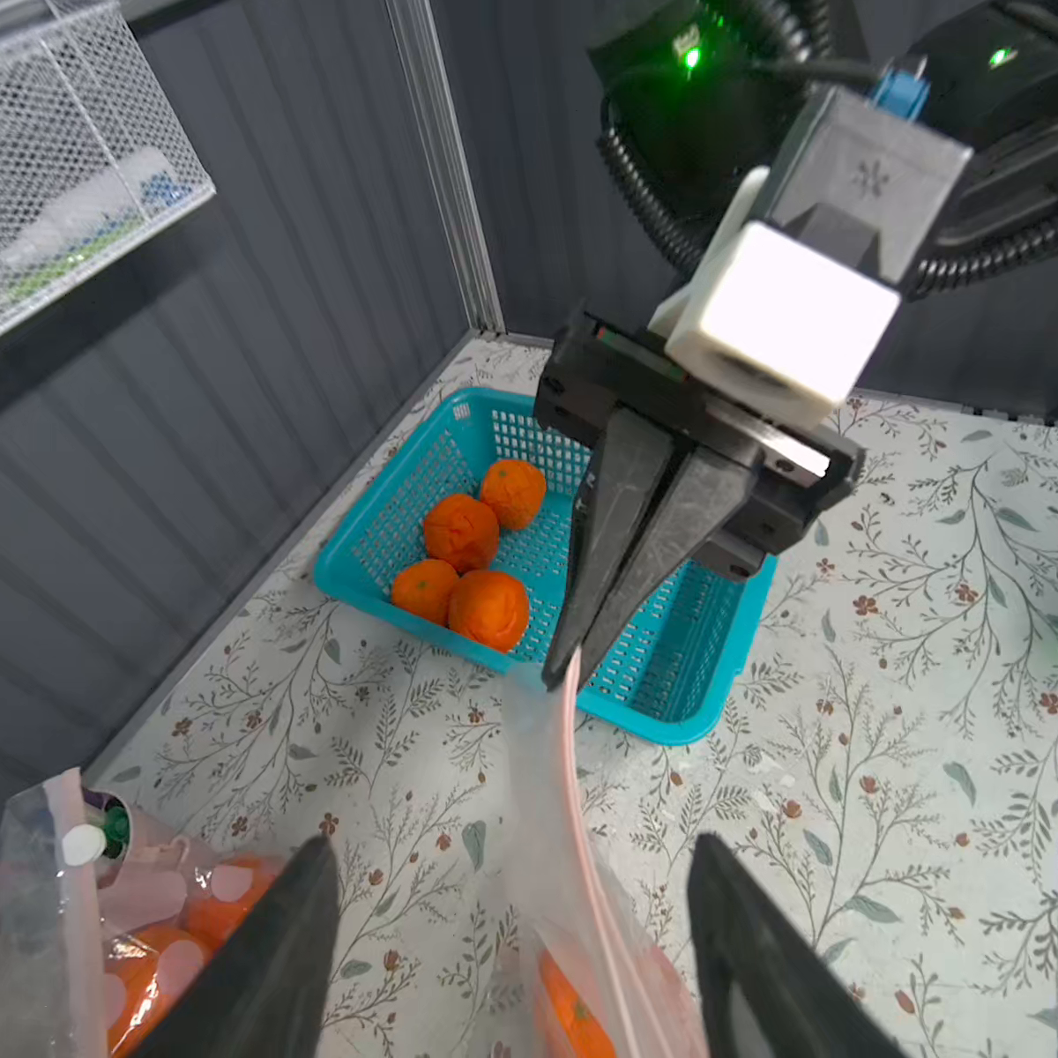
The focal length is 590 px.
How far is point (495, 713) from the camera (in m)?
0.512
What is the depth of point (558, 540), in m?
0.608
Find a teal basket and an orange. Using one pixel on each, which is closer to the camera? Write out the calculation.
Teal basket: pixel (658, 689), depth ≈ 49.4 cm
Orange: pixel (517, 487), depth ≈ 59.0 cm
Depths: 49.4 < 59.0
Closer to the camera: teal basket
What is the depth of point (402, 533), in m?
0.590
